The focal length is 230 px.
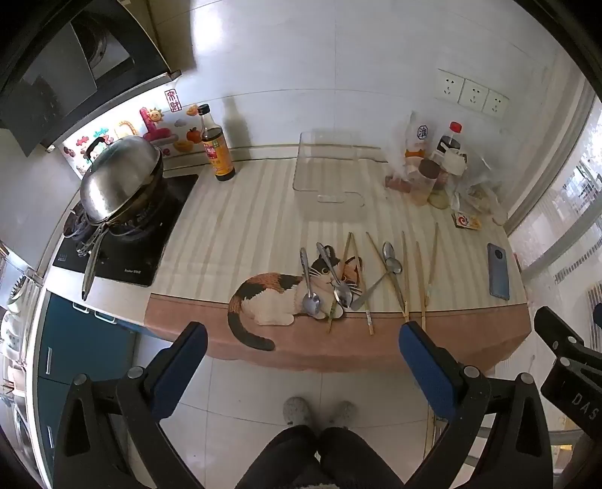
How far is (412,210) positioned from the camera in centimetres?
52.3

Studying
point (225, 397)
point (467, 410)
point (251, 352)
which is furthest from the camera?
point (225, 397)

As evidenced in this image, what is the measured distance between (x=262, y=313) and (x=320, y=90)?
1.710ft

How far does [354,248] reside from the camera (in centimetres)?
47.7

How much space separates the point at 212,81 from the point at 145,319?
1.937 feet

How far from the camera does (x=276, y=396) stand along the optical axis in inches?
37.53

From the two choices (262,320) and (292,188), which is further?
(292,188)

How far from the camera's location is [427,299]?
16.18 inches

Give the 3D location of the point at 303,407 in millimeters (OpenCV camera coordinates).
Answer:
(-1, 676, 881)

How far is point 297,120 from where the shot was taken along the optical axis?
1.758ft

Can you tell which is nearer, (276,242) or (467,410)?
(467,410)

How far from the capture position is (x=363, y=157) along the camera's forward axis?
610 mm

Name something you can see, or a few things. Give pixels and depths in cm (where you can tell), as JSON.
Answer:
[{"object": "tabletop", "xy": [240, 211], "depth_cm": 54.4}, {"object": "clear plastic bin", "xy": [331, 169]}, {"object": "whole lidded wok", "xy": [120, 179], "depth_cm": 38.5}]

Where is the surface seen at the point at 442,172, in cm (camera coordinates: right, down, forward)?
(32.8, -19.9, 45.2)

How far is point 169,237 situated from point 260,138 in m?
0.370

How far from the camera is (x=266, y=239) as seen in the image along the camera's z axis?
49.9 centimetres

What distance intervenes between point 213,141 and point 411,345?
1.897ft

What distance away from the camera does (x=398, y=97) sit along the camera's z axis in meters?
0.437
